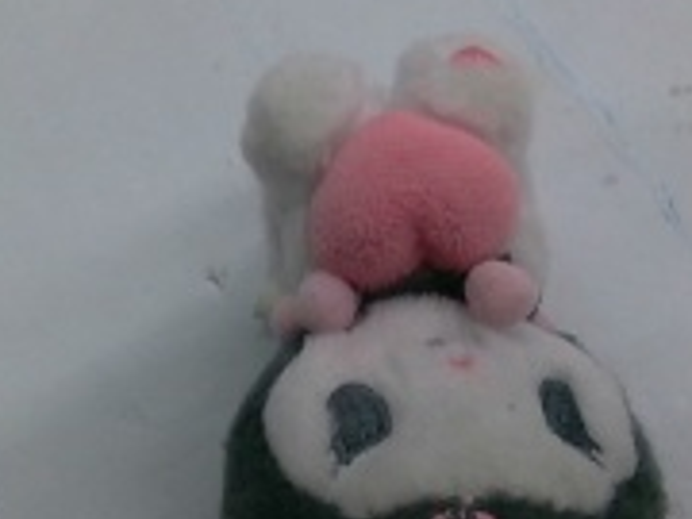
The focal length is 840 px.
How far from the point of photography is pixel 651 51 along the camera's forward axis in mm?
189

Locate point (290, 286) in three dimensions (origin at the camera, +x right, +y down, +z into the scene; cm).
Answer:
(-0.9, 0.4, 13.0)

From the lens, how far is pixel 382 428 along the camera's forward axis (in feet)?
0.341

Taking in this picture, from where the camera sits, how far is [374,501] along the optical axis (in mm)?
100

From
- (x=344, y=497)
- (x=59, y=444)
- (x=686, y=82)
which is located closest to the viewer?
(x=344, y=497)

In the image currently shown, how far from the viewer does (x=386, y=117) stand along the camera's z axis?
0.125 m

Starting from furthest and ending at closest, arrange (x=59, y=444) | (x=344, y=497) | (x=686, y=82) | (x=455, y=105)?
(x=686, y=82) → (x=59, y=444) → (x=455, y=105) → (x=344, y=497)

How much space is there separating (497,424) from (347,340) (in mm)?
24

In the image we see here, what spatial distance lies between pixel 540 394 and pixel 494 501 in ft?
0.055

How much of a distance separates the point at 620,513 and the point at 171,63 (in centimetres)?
14.5

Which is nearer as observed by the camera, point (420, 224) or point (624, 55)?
point (420, 224)

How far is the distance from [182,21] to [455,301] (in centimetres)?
12.0

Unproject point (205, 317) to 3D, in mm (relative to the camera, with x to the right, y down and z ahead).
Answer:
(-30, 12, 173)

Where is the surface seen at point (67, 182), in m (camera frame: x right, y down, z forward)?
(-0.064, -0.018, 0.189)

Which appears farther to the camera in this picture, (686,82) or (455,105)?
(686,82)

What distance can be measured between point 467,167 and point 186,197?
8.4 centimetres

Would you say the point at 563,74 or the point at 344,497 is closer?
the point at 344,497

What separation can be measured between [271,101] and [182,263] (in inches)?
2.44

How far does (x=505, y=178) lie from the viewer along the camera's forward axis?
123 millimetres

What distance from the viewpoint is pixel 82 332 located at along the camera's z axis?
0.174m

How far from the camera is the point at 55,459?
0.163 m

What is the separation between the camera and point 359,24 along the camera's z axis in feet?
0.655

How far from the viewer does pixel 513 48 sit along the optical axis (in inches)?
7.59
